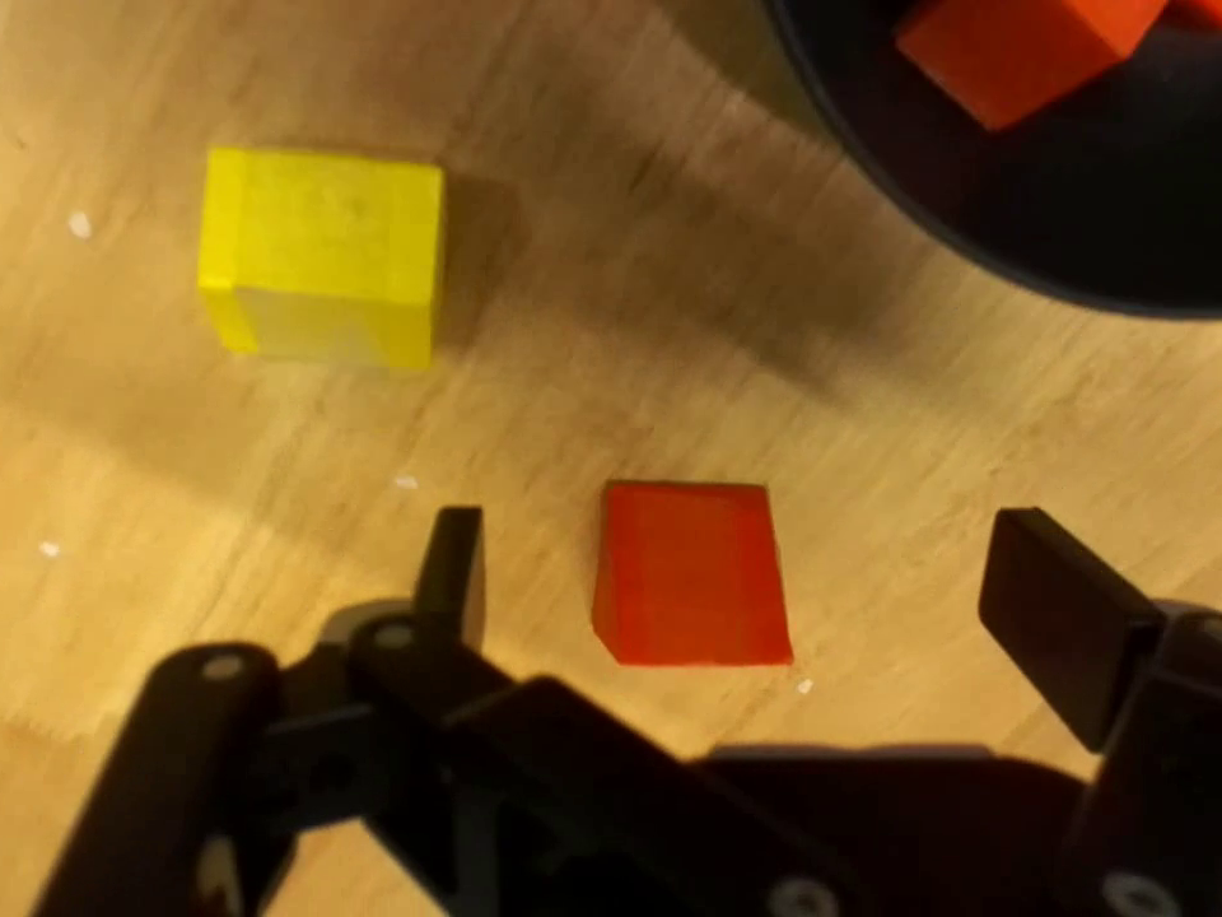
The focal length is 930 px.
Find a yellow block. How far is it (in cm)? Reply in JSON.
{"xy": [325, 243], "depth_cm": 16.2}
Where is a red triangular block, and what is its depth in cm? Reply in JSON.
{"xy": [693, 585], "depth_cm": 21.3}
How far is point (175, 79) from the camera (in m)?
0.179
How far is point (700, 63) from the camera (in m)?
0.183
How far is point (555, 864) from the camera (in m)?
0.085
